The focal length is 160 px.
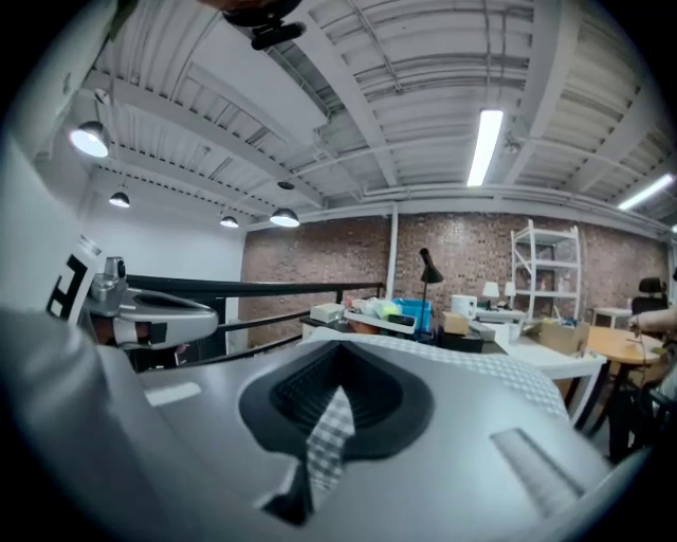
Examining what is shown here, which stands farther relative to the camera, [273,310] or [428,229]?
[273,310]

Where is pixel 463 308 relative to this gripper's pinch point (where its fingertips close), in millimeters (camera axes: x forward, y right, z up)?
(912, 951, -290)

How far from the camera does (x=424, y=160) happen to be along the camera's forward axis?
211.4cm

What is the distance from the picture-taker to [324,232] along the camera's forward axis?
3.91 meters

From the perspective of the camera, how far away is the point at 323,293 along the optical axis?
369.5cm

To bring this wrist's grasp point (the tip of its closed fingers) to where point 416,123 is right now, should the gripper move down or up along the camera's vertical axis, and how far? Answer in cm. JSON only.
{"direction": "up", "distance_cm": 179.8}

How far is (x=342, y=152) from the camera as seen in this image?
2.23m

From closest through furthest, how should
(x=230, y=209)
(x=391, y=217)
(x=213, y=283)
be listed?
(x=213, y=283) → (x=391, y=217) → (x=230, y=209)

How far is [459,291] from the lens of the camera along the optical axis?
230.7cm

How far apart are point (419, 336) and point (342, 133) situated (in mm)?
2466

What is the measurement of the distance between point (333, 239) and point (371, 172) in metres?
1.72

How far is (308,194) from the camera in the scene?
11.254ft

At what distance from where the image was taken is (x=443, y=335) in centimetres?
64.2

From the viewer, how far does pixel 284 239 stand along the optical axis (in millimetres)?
4681

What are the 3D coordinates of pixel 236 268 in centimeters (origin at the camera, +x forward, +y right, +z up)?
(567.4, -411.1, -18.4)

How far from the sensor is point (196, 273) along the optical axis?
428.9 centimetres

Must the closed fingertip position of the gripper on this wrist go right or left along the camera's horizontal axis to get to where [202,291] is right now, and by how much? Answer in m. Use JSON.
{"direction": "left", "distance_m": 0.591}

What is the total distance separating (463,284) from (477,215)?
1.26 m

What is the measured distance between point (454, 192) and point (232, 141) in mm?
3598

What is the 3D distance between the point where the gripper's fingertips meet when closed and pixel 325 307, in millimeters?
1016

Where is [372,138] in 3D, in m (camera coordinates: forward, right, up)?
(1.629, 0.396, 1.527)

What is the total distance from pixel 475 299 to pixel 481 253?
183.7cm

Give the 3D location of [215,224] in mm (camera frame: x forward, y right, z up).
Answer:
(4717, -4414, 1369)

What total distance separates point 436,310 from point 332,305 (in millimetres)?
2184

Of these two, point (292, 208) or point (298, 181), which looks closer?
point (298, 181)

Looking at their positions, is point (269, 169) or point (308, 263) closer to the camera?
point (269, 169)

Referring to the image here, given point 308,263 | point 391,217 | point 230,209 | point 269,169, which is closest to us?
point 269,169
